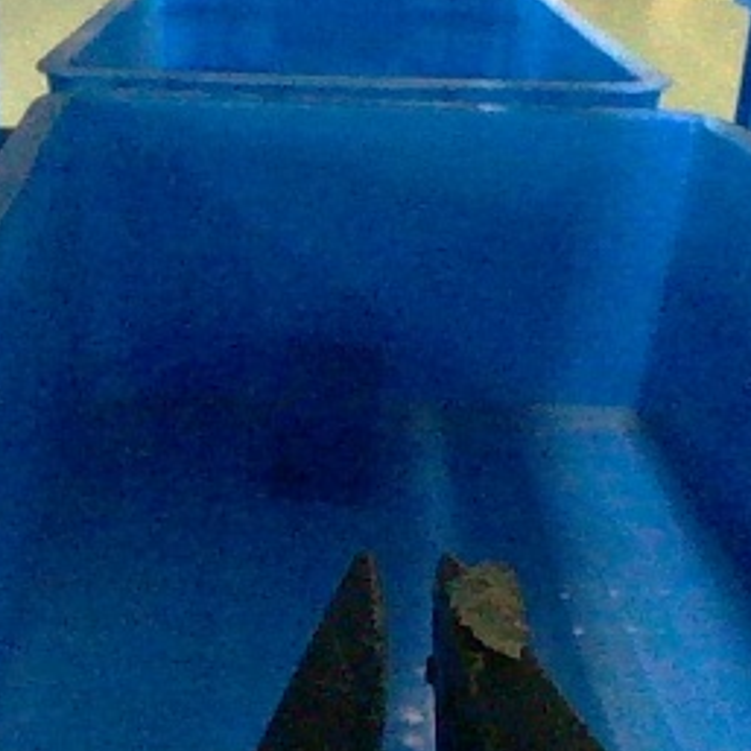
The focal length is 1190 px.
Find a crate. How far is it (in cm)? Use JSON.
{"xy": [188, 30], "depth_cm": 95.6}
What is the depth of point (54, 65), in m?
0.589
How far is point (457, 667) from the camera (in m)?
0.088
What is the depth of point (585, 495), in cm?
52.9
